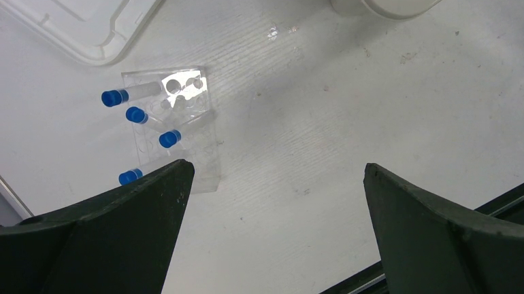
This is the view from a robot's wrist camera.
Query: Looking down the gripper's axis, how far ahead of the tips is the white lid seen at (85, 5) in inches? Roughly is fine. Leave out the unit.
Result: 8
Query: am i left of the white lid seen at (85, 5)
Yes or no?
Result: no
